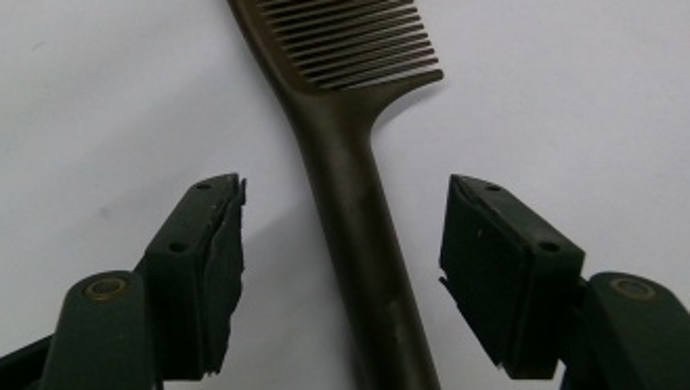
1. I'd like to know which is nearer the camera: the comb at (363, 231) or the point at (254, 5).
the comb at (363, 231)
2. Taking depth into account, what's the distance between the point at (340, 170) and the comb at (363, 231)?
0.6 inches
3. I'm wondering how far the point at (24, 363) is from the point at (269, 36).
3.8 inches
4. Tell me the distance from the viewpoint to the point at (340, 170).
4.3 inches
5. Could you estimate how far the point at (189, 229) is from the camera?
3.0 inches
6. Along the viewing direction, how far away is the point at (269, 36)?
5.0 inches
